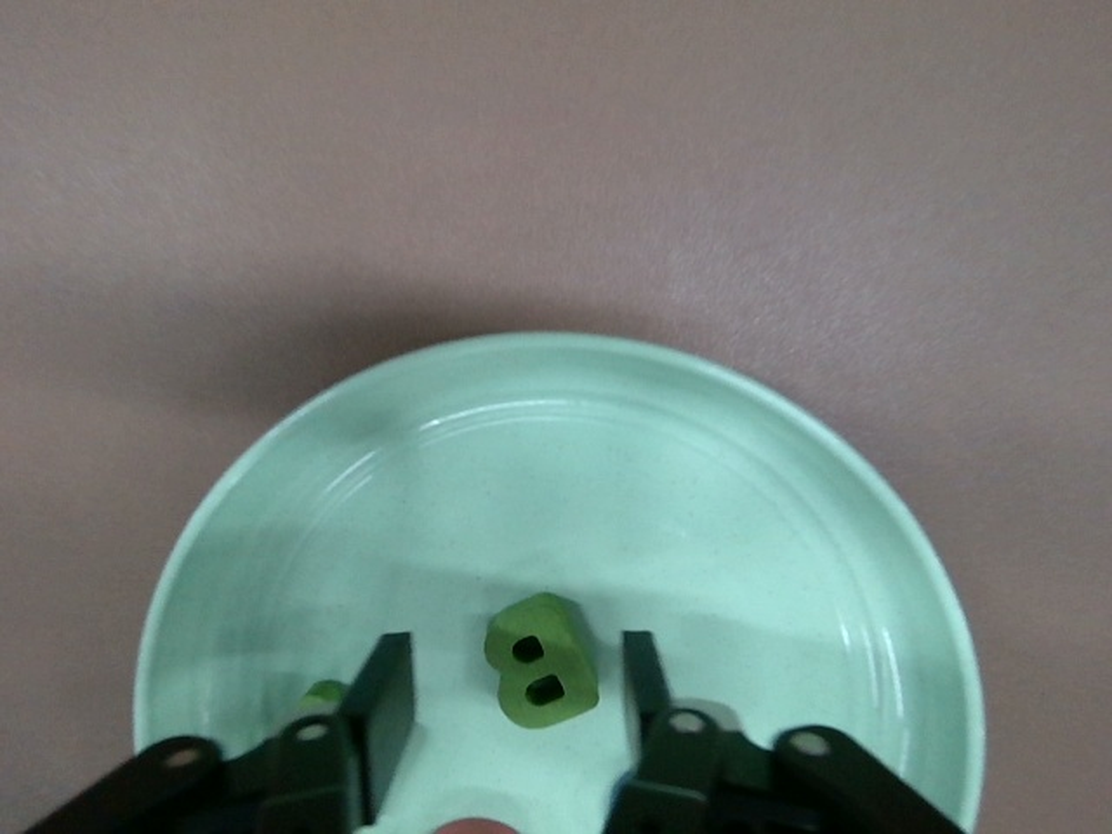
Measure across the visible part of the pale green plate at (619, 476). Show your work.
Real span: about 17.8 cm
Opposite edges: (160, 583), (949, 583)
Apparent span = 949 - 160 = 789 px
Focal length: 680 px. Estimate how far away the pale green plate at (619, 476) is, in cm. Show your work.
Depth = focal length * real span / apparent span = 680 * 17.8 / 789 = 15.3 cm
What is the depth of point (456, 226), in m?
0.17
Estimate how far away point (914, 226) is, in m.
0.16
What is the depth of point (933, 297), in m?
0.16
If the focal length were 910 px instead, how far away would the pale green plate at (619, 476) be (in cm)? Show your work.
Depth = focal length * real span / apparent span = 910 * 17.8 / 789 = 20.5 cm
